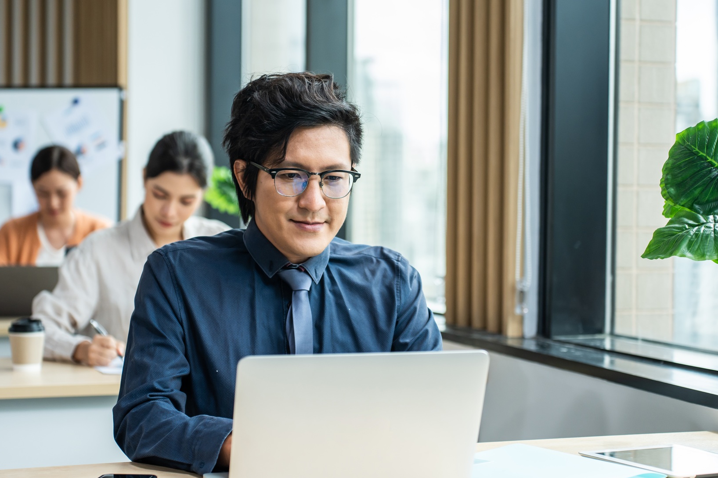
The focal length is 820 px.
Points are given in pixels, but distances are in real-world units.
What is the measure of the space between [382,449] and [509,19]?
168 cm

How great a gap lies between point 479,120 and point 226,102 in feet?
9.39

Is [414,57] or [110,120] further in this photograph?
[110,120]

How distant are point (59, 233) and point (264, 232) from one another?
2.88m

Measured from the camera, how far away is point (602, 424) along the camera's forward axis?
2.01 meters

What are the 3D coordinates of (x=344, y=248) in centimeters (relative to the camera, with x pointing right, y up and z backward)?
(-3, -2, -171)

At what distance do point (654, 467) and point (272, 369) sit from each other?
0.67m

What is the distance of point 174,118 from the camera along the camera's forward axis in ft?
16.9

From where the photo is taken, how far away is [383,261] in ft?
5.55

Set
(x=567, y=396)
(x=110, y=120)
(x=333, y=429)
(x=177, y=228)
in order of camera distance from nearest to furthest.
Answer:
(x=333, y=429), (x=567, y=396), (x=177, y=228), (x=110, y=120)

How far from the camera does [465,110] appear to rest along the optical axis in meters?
2.69

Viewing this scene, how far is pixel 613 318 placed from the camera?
7.96ft

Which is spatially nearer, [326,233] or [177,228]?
[326,233]

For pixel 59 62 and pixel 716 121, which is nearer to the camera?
pixel 716 121

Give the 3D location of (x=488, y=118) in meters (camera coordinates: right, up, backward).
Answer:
(0.41, 0.38, -2.59)

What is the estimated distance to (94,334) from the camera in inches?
109

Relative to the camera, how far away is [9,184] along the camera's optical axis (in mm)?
4475

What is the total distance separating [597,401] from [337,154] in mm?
985

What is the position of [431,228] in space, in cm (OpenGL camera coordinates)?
(31, 4, -349)

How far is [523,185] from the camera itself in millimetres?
2418

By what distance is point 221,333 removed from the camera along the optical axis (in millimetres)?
1487

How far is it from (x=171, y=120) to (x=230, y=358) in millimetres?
3882

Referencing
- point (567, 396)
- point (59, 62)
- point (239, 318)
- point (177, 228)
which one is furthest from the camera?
point (59, 62)
